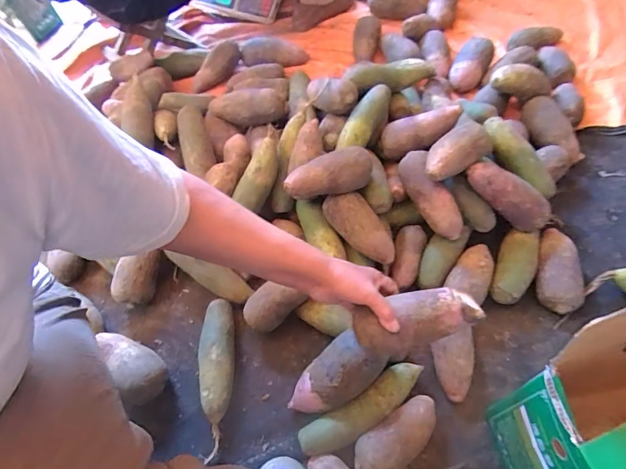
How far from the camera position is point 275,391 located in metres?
0.661

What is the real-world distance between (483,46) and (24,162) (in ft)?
3.402

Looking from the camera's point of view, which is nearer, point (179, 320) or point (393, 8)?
point (179, 320)

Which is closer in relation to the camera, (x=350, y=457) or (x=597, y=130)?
(x=350, y=457)

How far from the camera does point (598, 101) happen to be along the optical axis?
92.5 centimetres

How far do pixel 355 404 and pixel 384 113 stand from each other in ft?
1.706

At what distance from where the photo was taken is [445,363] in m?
0.620

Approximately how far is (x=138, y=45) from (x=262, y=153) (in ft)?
2.072

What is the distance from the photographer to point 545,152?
2.628ft

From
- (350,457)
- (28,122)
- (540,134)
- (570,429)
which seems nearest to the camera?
(28,122)

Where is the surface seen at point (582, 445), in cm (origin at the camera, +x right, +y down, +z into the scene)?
(24.8, 19.5, 36.7)

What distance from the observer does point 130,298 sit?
712 mm

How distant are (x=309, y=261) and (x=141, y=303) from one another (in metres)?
0.436

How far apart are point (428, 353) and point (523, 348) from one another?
0.514ft

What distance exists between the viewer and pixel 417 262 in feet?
2.351

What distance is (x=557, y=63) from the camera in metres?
0.920

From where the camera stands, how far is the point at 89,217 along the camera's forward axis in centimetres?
24.9

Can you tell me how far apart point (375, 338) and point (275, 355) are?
0.294 metres

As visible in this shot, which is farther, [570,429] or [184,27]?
[184,27]

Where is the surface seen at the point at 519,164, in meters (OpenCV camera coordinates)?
(0.385, -0.130, 0.741)

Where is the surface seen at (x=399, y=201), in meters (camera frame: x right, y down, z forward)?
(0.162, -0.062, 0.746)

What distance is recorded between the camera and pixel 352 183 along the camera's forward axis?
0.670 metres

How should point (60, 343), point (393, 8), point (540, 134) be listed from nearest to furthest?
point (60, 343), point (540, 134), point (393, 8)
